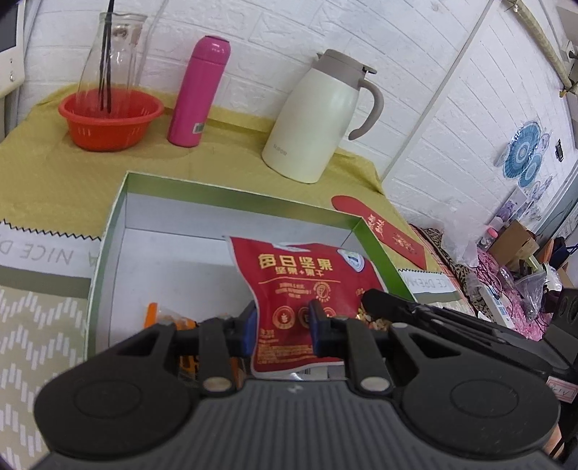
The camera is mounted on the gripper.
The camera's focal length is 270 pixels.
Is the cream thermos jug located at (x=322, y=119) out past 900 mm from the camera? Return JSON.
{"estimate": false}

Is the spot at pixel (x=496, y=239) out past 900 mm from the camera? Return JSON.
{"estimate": true}

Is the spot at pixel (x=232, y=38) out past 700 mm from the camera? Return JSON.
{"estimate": false}

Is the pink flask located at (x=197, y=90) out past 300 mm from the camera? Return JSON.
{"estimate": true}

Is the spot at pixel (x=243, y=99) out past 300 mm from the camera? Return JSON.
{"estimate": true}

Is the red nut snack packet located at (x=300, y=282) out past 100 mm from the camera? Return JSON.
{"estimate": true}

